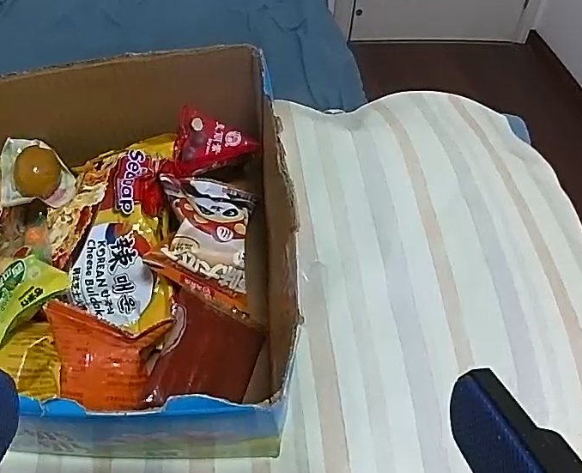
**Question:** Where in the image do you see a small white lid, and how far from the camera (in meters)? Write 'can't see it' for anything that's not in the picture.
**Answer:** can't see it

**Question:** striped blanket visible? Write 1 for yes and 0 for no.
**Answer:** 1

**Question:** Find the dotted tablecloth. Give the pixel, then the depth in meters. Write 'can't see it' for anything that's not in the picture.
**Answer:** can't see it

